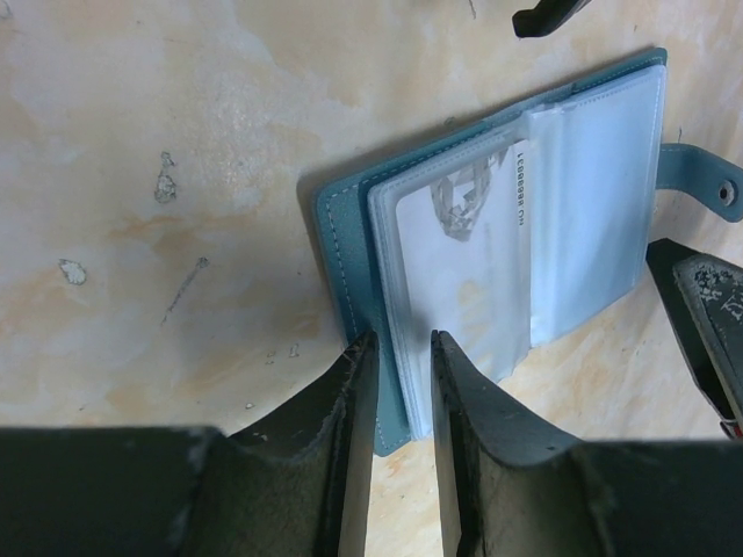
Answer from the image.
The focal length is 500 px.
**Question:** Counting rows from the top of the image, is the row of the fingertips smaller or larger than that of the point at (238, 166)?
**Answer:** larger

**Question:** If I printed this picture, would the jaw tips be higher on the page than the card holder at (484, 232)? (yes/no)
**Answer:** no

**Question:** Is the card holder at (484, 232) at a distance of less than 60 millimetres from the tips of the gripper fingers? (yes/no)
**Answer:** yes

